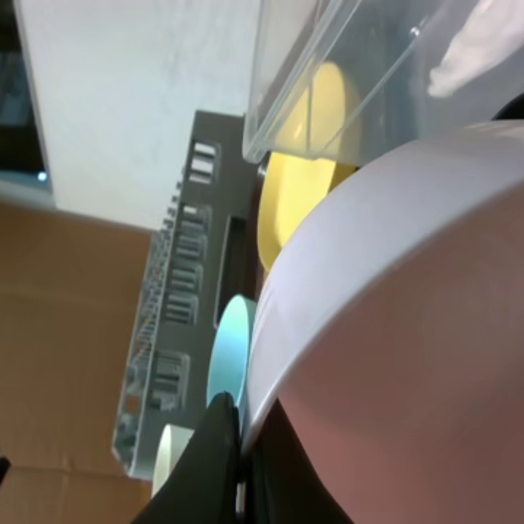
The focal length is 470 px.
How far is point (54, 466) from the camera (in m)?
1.034
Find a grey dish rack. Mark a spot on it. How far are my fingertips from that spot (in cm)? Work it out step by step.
Where the fingertips would meet: at (237, 433), depth ≈ 9.5 cm
Grey dish rack: at (192, 277), depth ≈ 56.9 cm
Forward = object depth - fingertip depth = 56.9 - 9.5 = 47.4 cm
Right of the fingertips ≈ -5.5 cm
Down from the fingertips ≈ -1.4 cm
Straight-line distance = sqrt(forward^2 + right^2 + down^2) = sqrt(47.4^2 + (-5.5)^2 + (-1.4)^2) = 47.7 cm
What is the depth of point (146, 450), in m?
0.491
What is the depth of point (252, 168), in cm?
63.0
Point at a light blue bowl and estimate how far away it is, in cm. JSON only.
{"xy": [235, 328], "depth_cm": 43.9}
